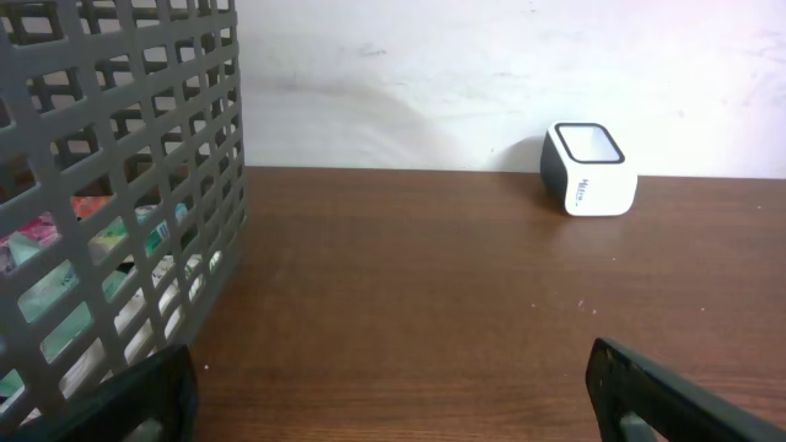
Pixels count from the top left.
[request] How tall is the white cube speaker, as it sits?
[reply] 3.4 inches
